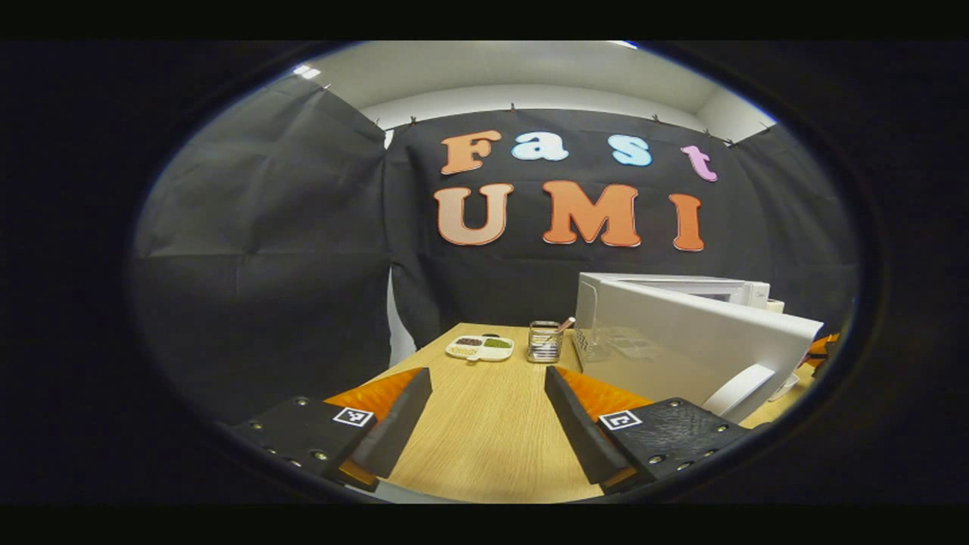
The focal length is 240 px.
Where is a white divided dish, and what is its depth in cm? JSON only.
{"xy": [472, 353], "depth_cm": 60.1}
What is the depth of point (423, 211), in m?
1.02
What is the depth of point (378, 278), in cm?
101.4
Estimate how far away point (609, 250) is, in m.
0.84
